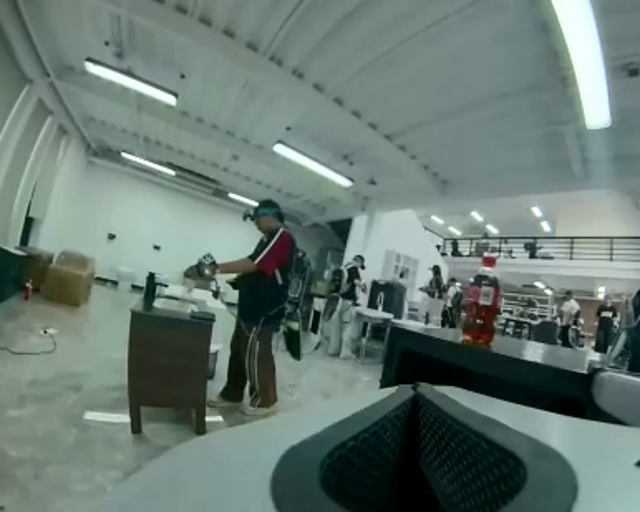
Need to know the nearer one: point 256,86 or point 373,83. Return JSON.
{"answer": "point 373,83"}
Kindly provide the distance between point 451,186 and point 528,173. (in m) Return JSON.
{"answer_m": 1.09}
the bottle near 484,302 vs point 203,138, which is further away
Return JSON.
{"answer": "point 203,138"}
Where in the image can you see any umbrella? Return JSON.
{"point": null}
